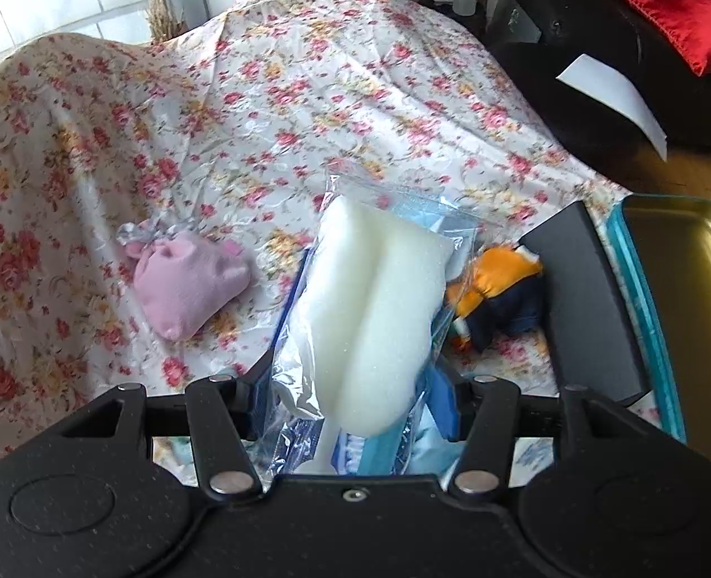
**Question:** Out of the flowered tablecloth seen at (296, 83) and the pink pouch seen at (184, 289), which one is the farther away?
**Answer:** the flowered tablecloth

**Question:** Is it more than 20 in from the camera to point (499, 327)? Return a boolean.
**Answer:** false

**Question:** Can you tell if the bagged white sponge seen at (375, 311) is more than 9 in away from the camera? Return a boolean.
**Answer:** false

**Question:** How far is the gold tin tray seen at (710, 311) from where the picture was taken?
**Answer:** around 12.6 in

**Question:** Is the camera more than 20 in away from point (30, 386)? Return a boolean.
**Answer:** false

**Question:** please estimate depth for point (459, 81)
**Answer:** around 18.0 in

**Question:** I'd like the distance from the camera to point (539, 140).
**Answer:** around 16.0 in

